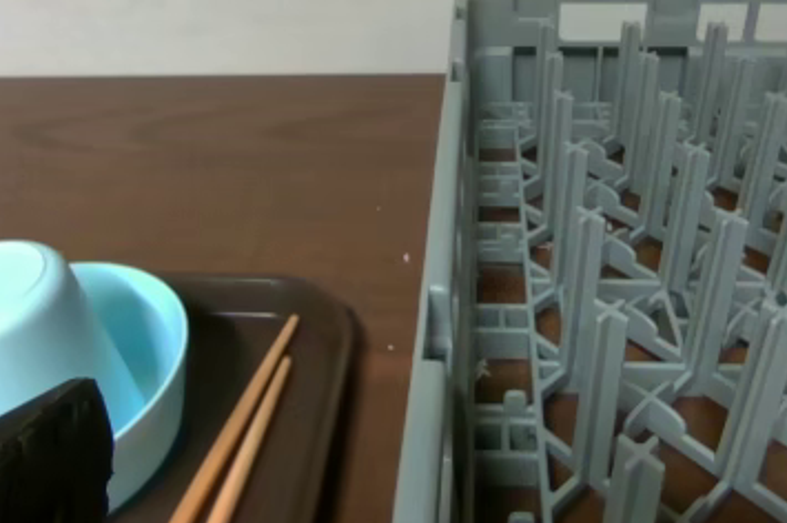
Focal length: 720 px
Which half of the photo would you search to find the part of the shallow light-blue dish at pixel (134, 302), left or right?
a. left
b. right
a.
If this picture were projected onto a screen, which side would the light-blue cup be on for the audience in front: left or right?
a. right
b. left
b.
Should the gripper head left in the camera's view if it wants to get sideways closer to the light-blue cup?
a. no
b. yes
b.
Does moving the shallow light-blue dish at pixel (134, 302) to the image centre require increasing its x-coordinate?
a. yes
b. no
a.
